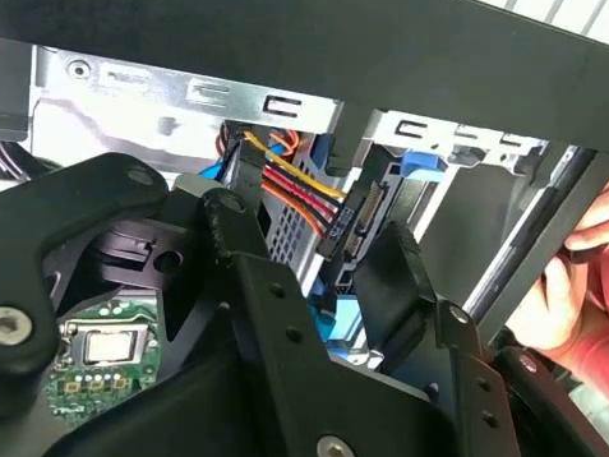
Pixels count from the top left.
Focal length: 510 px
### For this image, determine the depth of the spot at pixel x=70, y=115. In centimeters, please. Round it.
29 centimeters

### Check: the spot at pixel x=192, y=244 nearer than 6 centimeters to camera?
no

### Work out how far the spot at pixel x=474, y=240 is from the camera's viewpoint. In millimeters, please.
254 millimeters

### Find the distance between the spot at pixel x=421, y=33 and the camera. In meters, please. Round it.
0.14 meters

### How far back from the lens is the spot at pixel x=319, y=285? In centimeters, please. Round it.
23 centimeters

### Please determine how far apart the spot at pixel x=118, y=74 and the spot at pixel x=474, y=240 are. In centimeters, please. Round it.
19 centimeters

